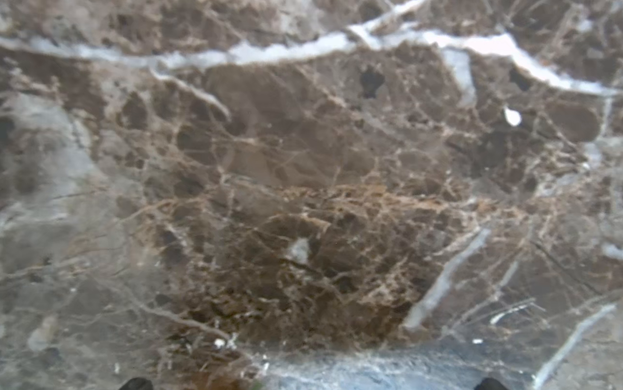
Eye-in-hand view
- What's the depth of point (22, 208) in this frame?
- Point (22, 208) sits about 10.0 centimeters away.
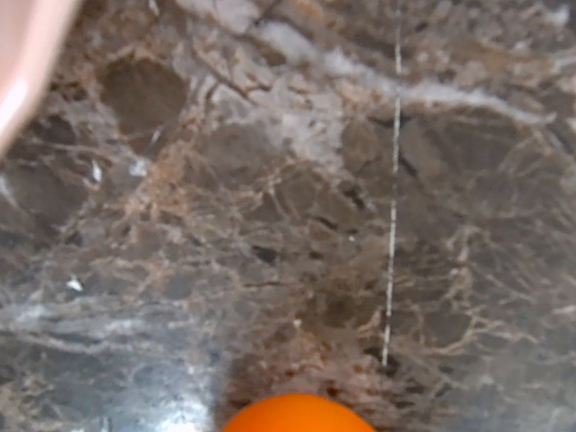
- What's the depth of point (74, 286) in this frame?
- Point (74, 286) sits about 9.9 centimeters away.
